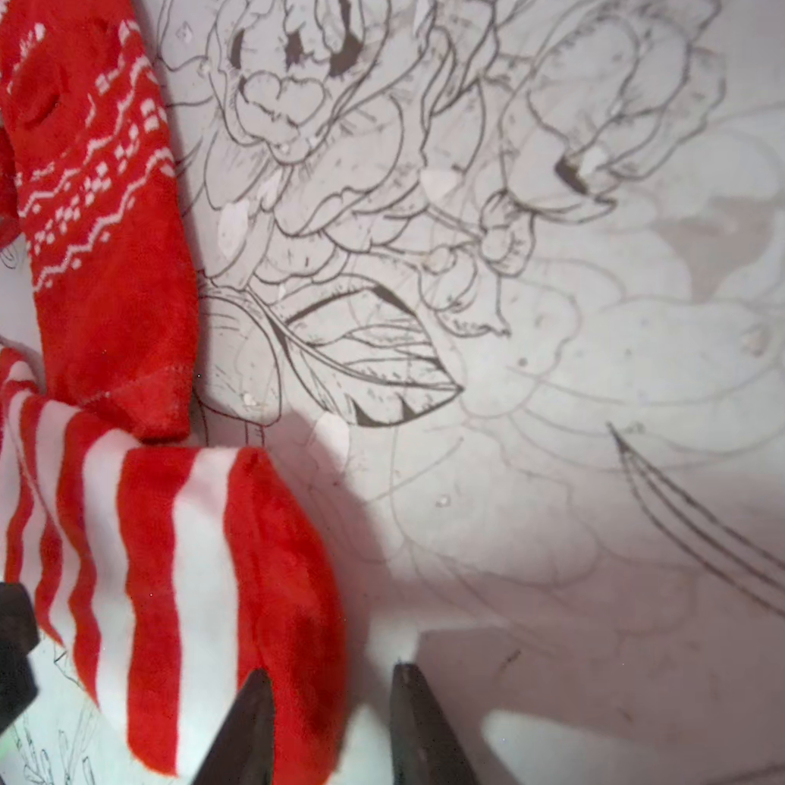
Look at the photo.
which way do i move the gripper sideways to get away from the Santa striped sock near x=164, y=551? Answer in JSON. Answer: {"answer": "right"}
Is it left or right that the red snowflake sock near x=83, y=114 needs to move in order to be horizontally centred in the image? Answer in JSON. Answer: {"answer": "right"}
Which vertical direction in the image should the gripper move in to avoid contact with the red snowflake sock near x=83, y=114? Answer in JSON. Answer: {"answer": "down"}
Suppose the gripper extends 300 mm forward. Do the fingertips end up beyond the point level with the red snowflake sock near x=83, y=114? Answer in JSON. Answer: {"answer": true}
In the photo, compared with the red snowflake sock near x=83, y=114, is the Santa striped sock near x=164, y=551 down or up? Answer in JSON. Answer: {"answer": "down"}
